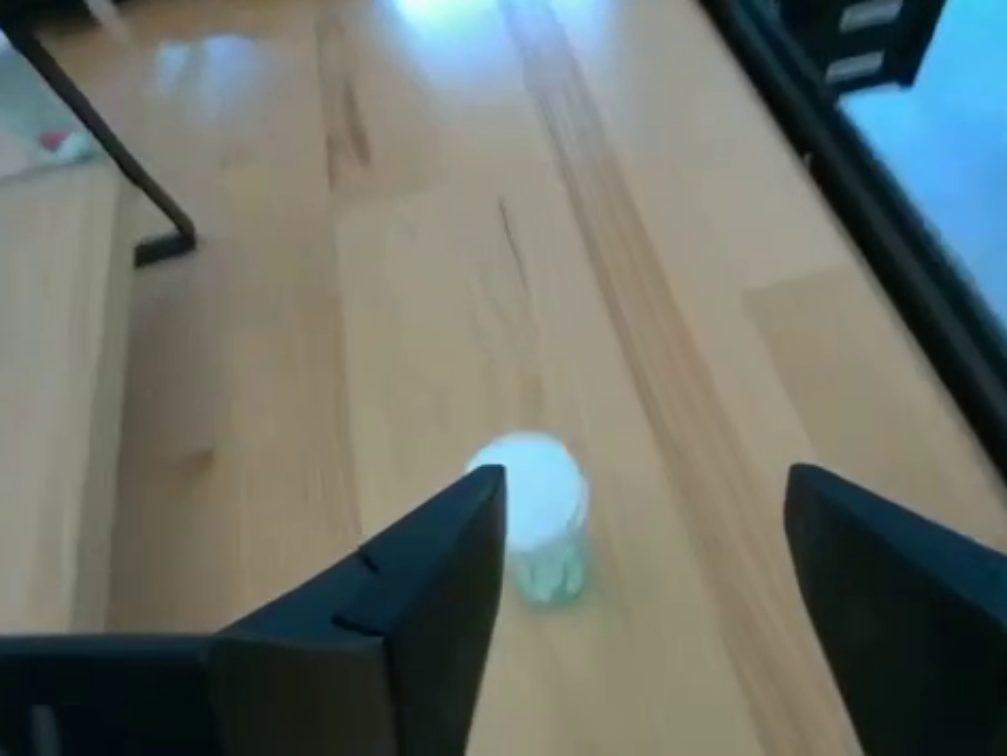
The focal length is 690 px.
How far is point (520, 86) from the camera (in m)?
0.318
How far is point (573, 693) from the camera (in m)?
0.183
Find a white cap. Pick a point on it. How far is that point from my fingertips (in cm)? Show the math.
Where the fingertips would meet: pixel (636, 499), depth ≈ 11.0 cm
White cap: pixel (546, 480), depth ≈ 14.9 cm
Forward = object depth − fingertip depth = 14.9 − 11.0 = 3.9 cm
Right of the fingertips ≈ -1.6 cm
Down from the fingertips ≈ 0.3 cm
Straight-line distance = √(forward² + right² + down²) = √(3.9² + (-1.6)² + 0.3²) = 4.2 cm
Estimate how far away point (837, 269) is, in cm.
25.3
